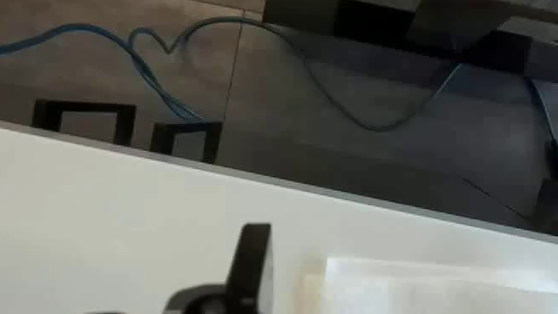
Operator: Please determine how far apart pixel [499, 291] and pixel [257, 87] are.
Options: 60 cm | 93 cm | 145 cm
Robot: 93 cm
Operator: What's the z-distance of pixel [491, 311] from the camera?
Options: 40 cm | 20 cm
Robot: 40 cm
Operator: I'm wondering how far pixel [521, 299] is from pixel [491, 311]. Report lengths in cm.
Robot: 2 cm.
Operator: i need the depth for pixel [365, 114]
Options: 211 cm | 356 cm | 125 cm
Robot: 125 cm
Operator: How far away from the viewer does pixel [499, 291] sit?
Options: 80 cm | 40 cm
Robot: 40 cm
Operator: What depth does the camera see pixel [521, 299] at?
Options: 39 cm | 56 cm | 79 cm | 111 cm
Robot: 39 cm
